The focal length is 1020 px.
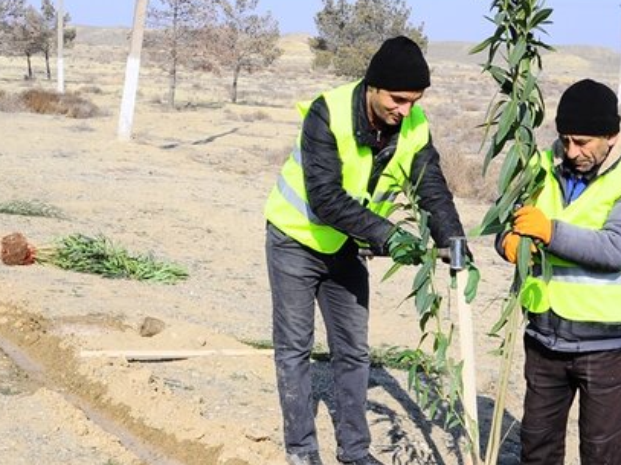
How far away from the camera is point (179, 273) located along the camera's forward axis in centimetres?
930

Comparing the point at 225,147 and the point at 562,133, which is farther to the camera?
the point at 225,147

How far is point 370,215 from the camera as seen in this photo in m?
4.06

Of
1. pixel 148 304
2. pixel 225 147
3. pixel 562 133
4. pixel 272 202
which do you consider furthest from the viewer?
pixel 225 147

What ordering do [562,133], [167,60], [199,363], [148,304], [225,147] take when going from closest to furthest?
[562,133] → [199,363] → [148,304] → [225,147] → [167,60]

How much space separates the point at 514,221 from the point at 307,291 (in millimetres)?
1100

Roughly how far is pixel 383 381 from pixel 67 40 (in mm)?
58226

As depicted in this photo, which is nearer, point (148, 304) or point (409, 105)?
point (409, 105)

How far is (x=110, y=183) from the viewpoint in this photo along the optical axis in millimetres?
15346

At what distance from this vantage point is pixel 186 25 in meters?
39.4

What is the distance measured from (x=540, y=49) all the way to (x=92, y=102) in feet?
107

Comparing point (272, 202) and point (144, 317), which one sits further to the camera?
point (144, 317)

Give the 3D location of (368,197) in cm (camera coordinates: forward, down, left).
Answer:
(432, -15, -24)

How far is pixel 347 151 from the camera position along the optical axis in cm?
421

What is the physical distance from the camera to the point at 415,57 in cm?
399

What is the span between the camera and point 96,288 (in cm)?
830

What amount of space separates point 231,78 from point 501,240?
5953cm

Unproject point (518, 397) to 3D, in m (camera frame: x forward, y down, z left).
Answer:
(6.58, 1.04, -1.30)

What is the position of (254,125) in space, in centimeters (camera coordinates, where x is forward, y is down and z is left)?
(3175, -332, 176)

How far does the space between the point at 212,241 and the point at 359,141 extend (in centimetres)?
743

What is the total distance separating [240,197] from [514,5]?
1177cm

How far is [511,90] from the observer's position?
12.5 feet

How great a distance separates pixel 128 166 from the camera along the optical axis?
59.0 ft
